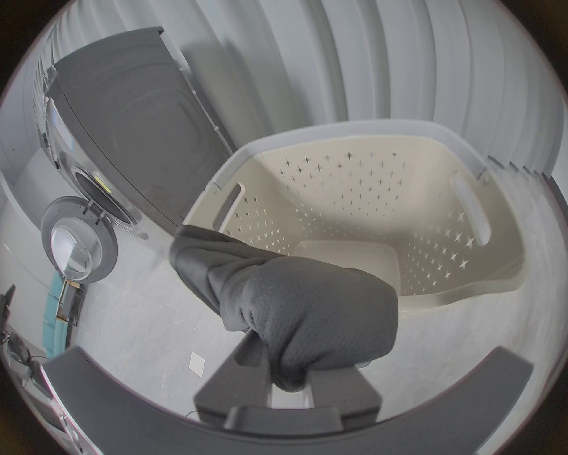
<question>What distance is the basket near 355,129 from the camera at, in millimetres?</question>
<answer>Approx. 215 millimetres</answer>
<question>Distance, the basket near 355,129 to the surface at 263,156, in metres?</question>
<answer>Approx. 0.179 metres</answer>
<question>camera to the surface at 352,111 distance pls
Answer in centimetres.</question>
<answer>Approx. 51.5 centimetres</answer>
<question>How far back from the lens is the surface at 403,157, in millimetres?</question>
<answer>Approx. 210 millimetres</answer>
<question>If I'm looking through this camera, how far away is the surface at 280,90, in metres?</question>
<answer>Approx. 0.491 metres</answer>
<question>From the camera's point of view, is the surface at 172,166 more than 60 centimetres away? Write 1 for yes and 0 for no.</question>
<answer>0</answer>
